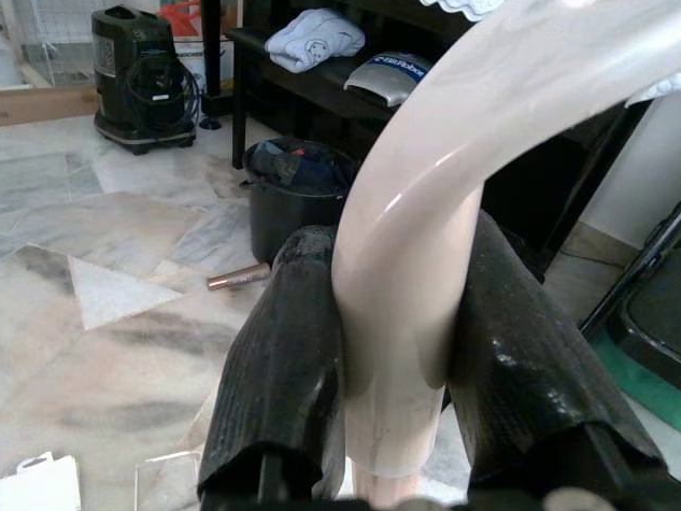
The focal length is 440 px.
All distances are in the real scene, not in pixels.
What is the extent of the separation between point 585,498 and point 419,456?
36mm

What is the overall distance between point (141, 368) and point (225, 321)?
0.626 feet

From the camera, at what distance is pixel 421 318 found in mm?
65

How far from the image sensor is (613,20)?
0.235 ft

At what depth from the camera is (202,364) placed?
2.854ft

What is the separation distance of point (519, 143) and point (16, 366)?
39.03 inches

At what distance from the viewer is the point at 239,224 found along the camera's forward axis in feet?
4.06

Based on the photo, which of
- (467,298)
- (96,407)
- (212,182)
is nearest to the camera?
(467,298)

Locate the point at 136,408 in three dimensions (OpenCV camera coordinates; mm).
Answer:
(-368, 275, 785)

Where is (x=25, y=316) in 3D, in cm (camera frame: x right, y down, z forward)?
(-64.2, 12.5, 88.5)

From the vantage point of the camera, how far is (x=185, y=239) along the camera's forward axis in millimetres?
1148

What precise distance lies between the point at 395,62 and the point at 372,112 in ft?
0.53

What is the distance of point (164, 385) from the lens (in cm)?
82.4

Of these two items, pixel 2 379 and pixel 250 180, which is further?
pixel 250 180

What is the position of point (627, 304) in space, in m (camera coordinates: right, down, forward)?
(0.441, 0.076, 0.668)

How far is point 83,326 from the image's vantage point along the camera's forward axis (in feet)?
2.92

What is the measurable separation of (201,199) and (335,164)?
474mm

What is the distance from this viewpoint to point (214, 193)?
4.381ft

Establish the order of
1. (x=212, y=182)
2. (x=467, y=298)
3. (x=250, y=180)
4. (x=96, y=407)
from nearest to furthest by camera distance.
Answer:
(x=467, y=298) → (x=96, y=407) → (x=250, y=180) → (x=212, y=182)

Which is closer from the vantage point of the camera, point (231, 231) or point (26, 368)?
point (26, 368)

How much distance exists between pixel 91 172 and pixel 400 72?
0.96 metres

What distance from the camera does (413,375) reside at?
75 millimetres

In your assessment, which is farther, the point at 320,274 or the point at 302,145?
the point at 302,145
